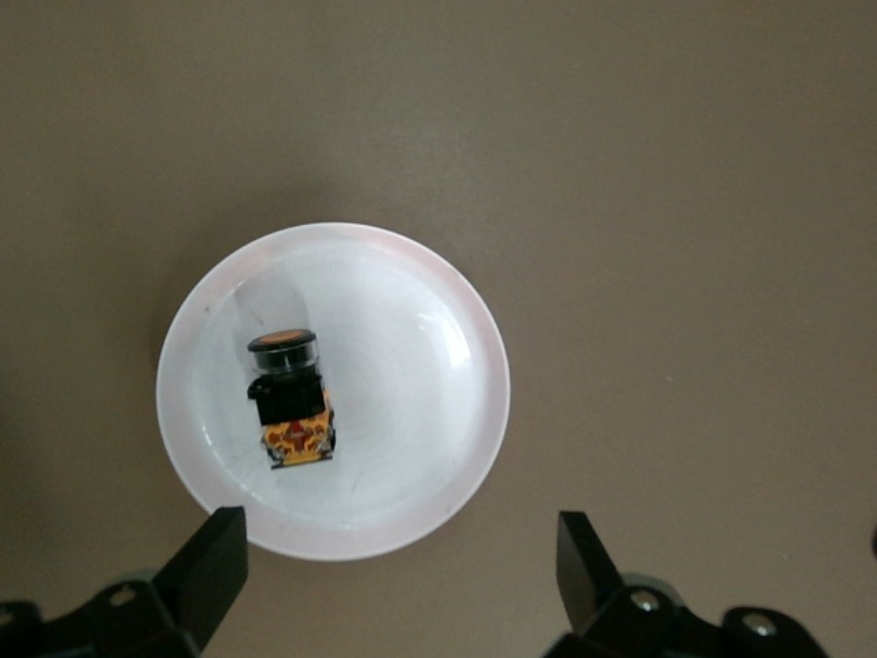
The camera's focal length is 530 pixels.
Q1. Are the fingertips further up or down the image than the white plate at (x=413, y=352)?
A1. Down

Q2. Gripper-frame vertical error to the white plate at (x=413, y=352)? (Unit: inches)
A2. Up 1.3 inches

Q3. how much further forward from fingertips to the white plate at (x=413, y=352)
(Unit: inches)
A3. Roughly 5.1 inches

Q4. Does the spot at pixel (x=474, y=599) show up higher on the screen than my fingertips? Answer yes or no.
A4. No

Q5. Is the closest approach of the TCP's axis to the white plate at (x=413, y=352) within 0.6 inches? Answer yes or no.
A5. No

